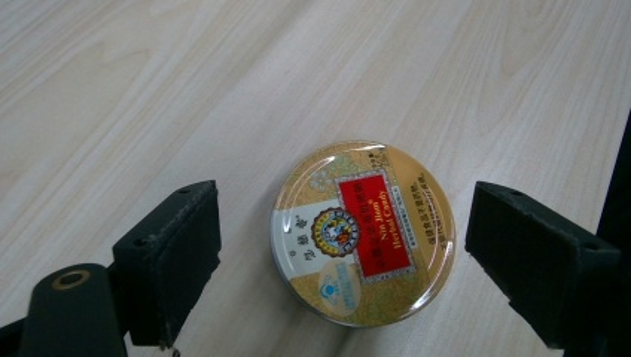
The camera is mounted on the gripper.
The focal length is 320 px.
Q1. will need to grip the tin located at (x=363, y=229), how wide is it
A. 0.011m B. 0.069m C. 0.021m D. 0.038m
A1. B. 0.069m

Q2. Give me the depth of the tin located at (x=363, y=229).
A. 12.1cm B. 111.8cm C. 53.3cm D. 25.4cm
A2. A. 12.1cm

